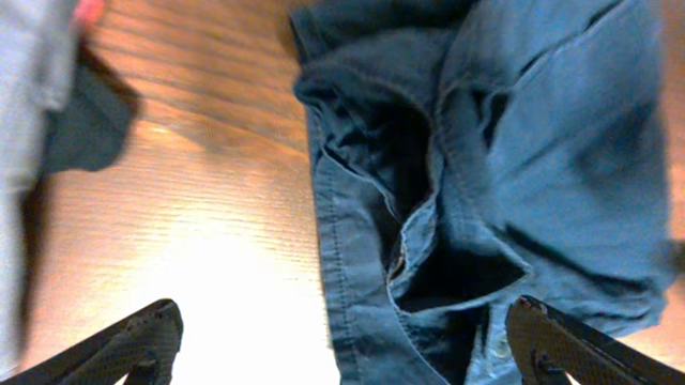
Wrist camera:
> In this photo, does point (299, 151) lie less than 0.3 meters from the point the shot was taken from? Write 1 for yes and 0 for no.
1
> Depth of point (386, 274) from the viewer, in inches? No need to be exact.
About 9 inches.
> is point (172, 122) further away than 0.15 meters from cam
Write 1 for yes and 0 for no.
1
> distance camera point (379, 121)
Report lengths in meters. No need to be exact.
About 0.22 meters.
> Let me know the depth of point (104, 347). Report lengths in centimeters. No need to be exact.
Somewhere near 7 centimeters.
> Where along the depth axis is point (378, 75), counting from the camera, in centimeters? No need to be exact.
21 centimeters from the camera.
